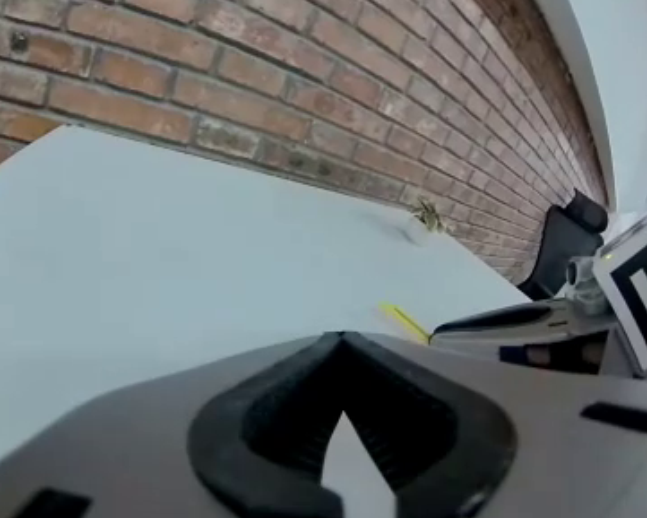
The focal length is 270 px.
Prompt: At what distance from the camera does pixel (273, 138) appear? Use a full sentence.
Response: The scene depth at pixel (273, 138) is 43cm.

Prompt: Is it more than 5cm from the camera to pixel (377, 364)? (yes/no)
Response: Yes

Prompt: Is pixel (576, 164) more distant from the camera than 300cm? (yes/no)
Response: No

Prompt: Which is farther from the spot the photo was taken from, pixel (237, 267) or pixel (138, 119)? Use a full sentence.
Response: Between pixel (237, 267) and pixel (138, 119), the more distant from the lens is pixel (138, 119).

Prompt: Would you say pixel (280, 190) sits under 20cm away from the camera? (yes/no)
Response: No

